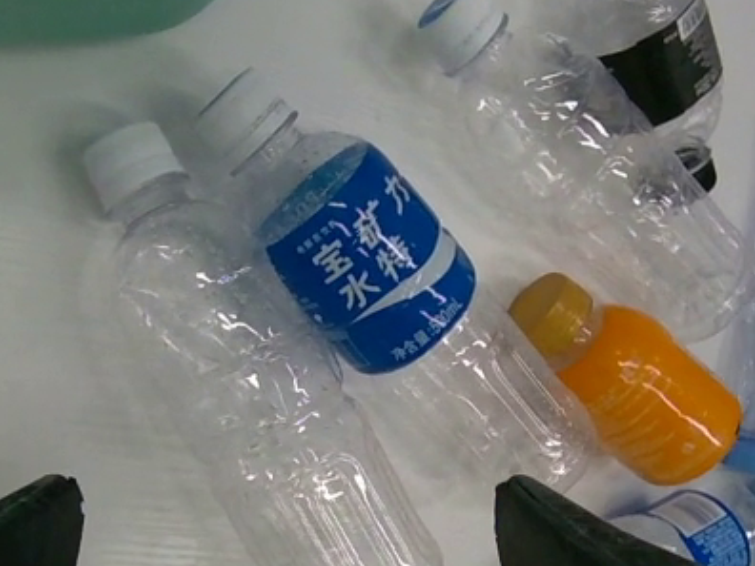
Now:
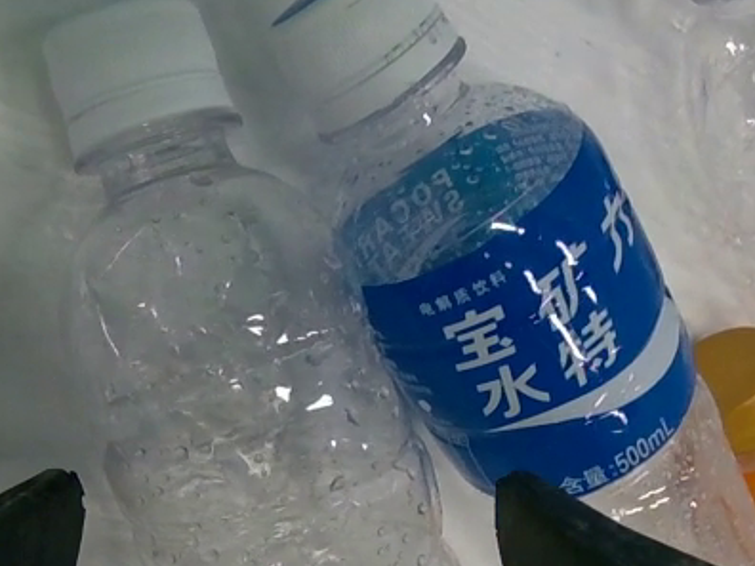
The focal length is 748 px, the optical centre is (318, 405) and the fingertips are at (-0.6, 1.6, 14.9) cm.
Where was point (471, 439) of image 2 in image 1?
[348, 333]
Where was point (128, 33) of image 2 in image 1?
[122, 143]
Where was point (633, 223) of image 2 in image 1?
[409, 191]
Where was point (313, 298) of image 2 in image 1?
[243, 264]
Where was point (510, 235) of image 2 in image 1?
[339, 207]
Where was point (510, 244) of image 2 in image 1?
[338, 210]
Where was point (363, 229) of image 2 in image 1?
[262, 220]
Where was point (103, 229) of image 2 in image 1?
[125, 248]
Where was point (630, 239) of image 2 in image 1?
[407, 198]
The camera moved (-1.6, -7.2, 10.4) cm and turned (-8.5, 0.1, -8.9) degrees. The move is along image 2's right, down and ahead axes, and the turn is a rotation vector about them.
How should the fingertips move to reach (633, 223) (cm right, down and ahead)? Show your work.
Match in image 1: (409, 191)
Lens distortion: small
Without the rotation = (409, 191) rotated by (8.5, -0.1, 8.9) degrees = (455, 83)
Parallax in x = 455 − 633 = -178 px
Pixels from centre = 455 − 318 = 137 px
Depth = (focal length × move right − pixels from centre × move ahead) / parallax = (748 × (-1.6) − 137 × 10.4) / (-178) = (-1196.8 − 1424.8) / (-178) = -2621.6 / (-178) = 14.7 cm
Right of the camera = (x − centre x) × depth / focal length = (633 − 318) × 14.7 / 748 = 6.2 cm
Down from the camera = (y − centre y) × depth / focal length = (223 − 405) × 14.7 / 748 = -3.6 cm
Offset = (right, down, depth) − fingertips = (6.2, -3.6, 14.7) − (-0.6, 1.6, 14.9) = (6.8, -5.2, -0.2) cm
Would the fingertips close on that exact spot? no
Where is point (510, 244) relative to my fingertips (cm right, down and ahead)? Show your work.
Match in image 1: (338, 210)
Lens distortion: small
Without the rotation = (338, 210) rotated by (8.5, -0.1, 8.9) degrees = (378, 92)
Parallax in y = 92 − 244 = -152 px
Pixels from centre = 92 − 405 = -313 px
Depth = (focal length × move down − pixels from centre × move ahead) / parallax = (748 × (-7.2) − (-313) × 10.4) / (-152) = (-5385.6 − (-3255.2)) / (-152) = -2130.4 / (-152) = 14.0 cm
Right of the camera = (x − centre x) × depth / focal length = (510 − 318) × 14.0 / 748 = 3.6 cm
Down from the camera = (y − centre y) × depth / focal length = (244 − 405) × 14.0 / 748 = -3.0 cm
Offset = (right, down, depth) − fingertips = (3.6, -3.0, 14.0) − (-0.6, 1.6, 14.9) = (4.2, -4.6, -0.9) cm
Would the fingertips close on that exact spot? no
